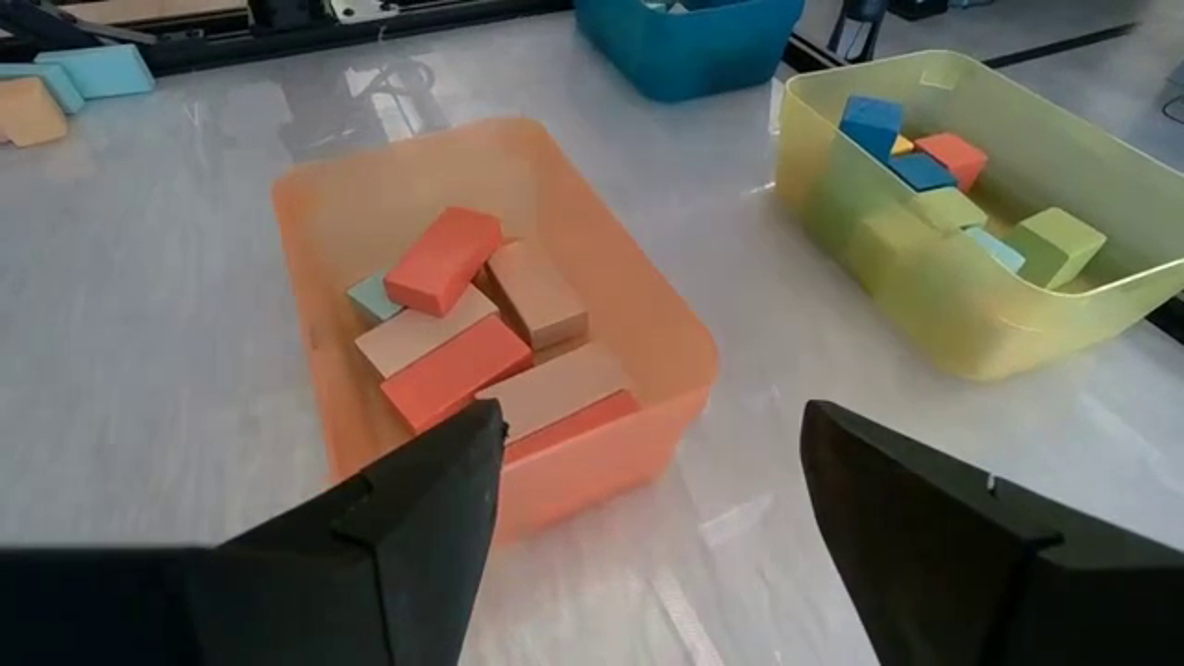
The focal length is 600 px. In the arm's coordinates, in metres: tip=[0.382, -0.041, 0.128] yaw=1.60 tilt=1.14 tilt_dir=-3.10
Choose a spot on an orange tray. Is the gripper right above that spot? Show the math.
Orange tray: pixel (359, 202)
Where the gripper would land: (628, 655)
Offset right in the picture ~ -0.123 m
Offset up in the picture ~ 0.180 m
Picture right, in the arm's axes = (cos(yaw), sin(yaw)) = (cos(1.60), sin(1.60)) = (-0.029, 1.000)
Picture up, in the arm's axes = (-sin(yaw), cos(yaw)) = (-1.000, -0.029)
Move = offset right * picture right + offset up * picture up = -0.123 * (-0.029, 1.000) + 0.180 * (-1.000, -0.029) = (-0.176, -0.128) m
Goal = tip + move = (0.382, -0.041) + (-0.176, -0.128) = (0.206, -0.169) m
Distance to move = sqrt((-0.176)**2 + (-0.128)**2) = 0.218 m
Lined up (within 0.02 m)? 0.218 >= 0.02, so no
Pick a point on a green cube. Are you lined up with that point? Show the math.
Green cube: pixel (1055, 239)
Where the gripper would land: (628, 655)
Offset right in the picture ~ 0.218 m
Offset up in the picture ~ 0.180 m
Picture right, in the arm's axes = (cos(yaw), sin(yaw)) = (cos(1.60), sin(1.60)) = (-0.029, 1.000)
Picture up, in the arm's axes = (-sin(yaw), cos(yaw)) = (-1.000, -0.029)
Move = offset right * picture right + offset up * picture up = 0.218 * (-0.029, 1.000) + 0.180 * (-1.000, -0.029) = (-0.186, 0.213) m
Goal = tip + move = (0.382, -0.041) + (-0.186, 0.213) = (0.196, 0.172) m
Distance to move = sqrt((-0.186)**2 + 0.213**2) = 0.283 m
Lined up (within 0.02 m)? 0.283 >= 0.02, so no
